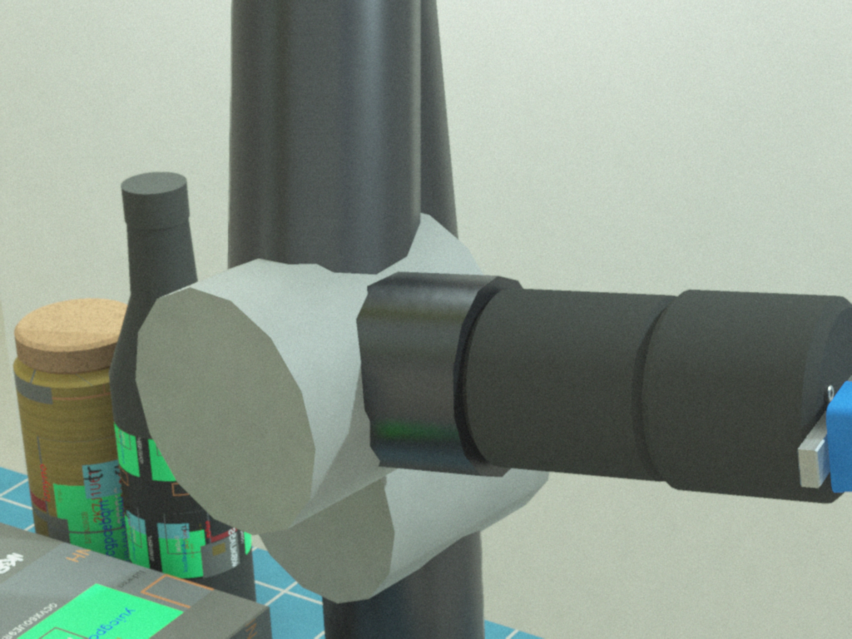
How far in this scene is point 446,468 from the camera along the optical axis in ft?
2.269

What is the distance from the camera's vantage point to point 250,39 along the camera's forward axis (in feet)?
2.370

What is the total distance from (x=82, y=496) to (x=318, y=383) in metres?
0.377

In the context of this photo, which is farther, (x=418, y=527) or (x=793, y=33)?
(x=793, y=33)

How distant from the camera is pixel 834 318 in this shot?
0.628m

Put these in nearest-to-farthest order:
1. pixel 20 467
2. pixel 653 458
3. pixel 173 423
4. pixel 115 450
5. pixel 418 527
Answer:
pixel 653 458, pixel 173 423, pixel 418 527, pixel 115 450, pixel 20 467

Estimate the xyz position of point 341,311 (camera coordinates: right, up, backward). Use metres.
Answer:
(-0.028, 0.003, -0.688)

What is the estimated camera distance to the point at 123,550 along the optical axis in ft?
3.389

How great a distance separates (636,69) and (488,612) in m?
0.388

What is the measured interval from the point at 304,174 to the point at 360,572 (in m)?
0.182

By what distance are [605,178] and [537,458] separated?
1.628 feet

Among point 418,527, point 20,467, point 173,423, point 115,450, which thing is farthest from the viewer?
point 20,467

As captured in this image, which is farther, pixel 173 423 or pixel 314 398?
pixel 173 423

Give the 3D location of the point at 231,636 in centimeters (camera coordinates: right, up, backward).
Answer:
(-8.6, -14.0, -91.4)

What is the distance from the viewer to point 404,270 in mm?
712

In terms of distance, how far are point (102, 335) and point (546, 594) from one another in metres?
0.401

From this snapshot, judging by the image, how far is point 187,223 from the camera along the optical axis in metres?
0.946

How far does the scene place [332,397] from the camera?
0.675 m

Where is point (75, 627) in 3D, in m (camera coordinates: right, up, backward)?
(-0.157, -0.138, -0.925)

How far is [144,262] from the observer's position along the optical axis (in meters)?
0.942

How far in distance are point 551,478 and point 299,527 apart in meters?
0.439

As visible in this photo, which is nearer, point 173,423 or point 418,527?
point 173,423

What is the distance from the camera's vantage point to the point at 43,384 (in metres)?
0.996
